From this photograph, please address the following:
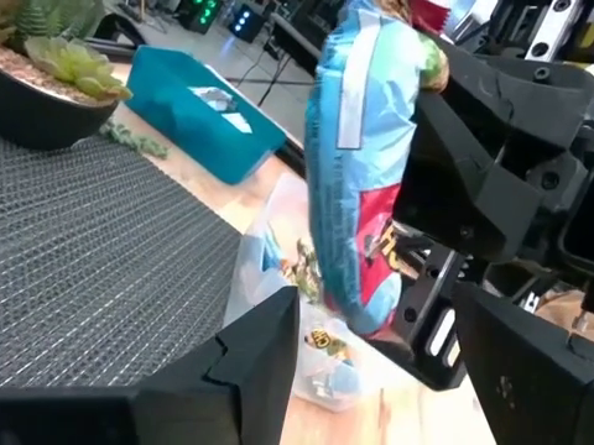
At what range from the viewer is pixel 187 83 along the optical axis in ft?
1.891

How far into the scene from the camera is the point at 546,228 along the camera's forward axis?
0.147 m

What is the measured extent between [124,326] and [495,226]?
0.227 m

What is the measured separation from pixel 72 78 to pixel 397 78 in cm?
29.6

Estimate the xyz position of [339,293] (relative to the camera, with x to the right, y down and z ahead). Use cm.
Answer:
(1.0, 1.7, 9.6)

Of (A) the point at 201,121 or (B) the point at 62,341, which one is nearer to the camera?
(B) the point at 62,341

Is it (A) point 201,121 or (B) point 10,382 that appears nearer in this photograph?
(B) point 10,382

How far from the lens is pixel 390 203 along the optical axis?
0.096m

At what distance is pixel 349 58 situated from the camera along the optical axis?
0.277ft

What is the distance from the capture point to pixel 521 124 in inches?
5.11

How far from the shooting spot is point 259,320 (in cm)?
8.2

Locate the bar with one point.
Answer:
(359, 174)

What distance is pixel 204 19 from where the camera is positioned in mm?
4834

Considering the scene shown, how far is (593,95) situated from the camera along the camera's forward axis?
0.129m

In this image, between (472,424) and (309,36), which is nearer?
(472,424)

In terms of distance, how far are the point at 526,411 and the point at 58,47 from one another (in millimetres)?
361

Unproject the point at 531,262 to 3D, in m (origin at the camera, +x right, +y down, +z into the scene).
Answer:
(0.093, 0.016, 0.150)

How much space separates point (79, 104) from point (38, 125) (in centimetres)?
3.3
